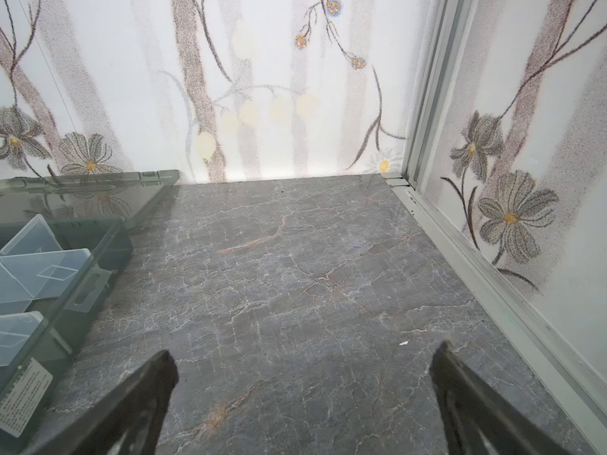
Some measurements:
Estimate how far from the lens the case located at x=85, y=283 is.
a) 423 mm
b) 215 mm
b
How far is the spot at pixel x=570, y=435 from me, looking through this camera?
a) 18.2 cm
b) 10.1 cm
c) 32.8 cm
a
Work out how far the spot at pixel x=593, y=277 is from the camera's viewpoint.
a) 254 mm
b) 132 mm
a
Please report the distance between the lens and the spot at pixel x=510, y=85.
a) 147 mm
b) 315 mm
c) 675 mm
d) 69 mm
b
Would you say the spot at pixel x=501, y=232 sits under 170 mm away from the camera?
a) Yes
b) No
b
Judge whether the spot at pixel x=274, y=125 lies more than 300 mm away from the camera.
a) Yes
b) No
a
